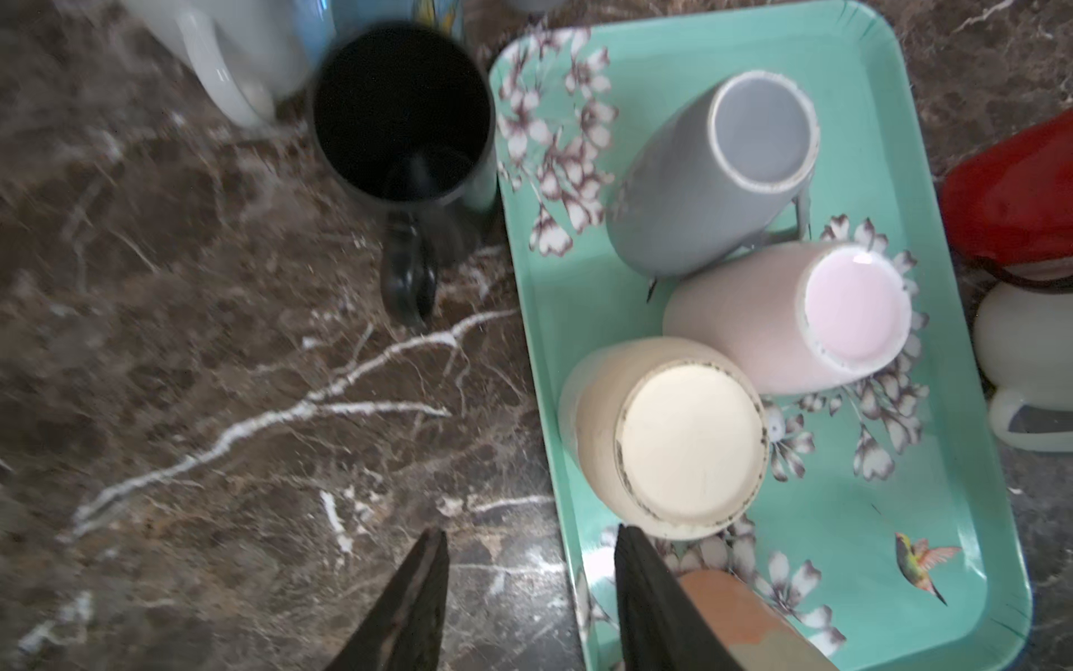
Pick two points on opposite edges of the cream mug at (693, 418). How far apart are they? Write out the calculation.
Physical size ≈ 8.2 cm
Opposite edges: (588, 484), (750, 383)
Apparent size = sqrt((750 - 588)^2 + (484 - 383)^2) = 191 px
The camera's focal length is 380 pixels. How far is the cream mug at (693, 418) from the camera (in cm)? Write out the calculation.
Depth = focal length * physical size / apparent size = 380 * 8.2 / 191 = 16.3 cm
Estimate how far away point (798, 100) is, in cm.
16.4
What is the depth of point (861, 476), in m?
0.263
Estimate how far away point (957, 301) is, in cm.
26.5
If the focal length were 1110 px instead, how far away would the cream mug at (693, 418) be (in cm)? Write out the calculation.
Depth = focal length * physical size / apparent size = 1110 * 8.2 / 191 = 47.7 cm
